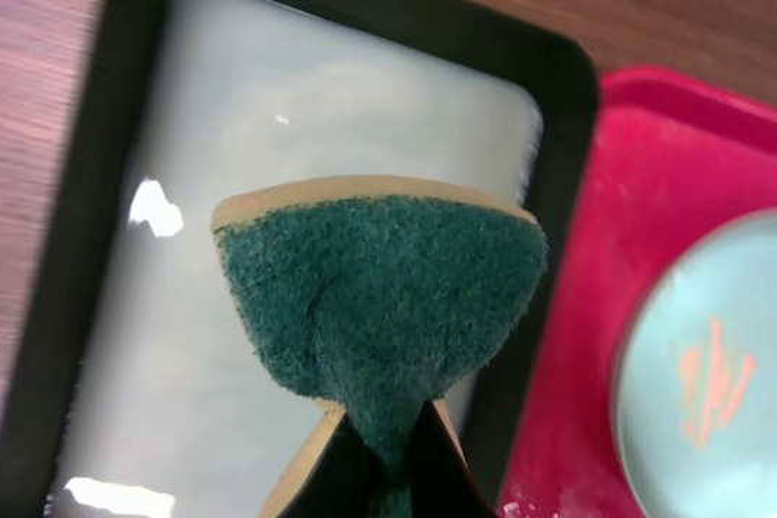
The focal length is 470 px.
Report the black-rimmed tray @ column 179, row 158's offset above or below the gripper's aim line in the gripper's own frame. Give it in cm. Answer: You'd move 2.3 centimeters up.
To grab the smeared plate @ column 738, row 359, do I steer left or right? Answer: Easy: right.
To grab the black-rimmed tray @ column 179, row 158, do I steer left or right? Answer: Easy: left.
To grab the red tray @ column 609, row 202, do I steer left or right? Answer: Easy: right.
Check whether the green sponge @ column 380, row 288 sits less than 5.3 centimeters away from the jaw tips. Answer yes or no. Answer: Yes
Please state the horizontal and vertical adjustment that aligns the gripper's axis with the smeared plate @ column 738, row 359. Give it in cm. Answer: The gripper should go 18.6 centimeters right and 8.5 centimeters down.
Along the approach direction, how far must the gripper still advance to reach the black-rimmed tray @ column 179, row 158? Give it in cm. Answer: Looks like 12.9 centimeters.
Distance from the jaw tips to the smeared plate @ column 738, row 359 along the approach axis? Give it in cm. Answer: 13.0 centimeters ahead.
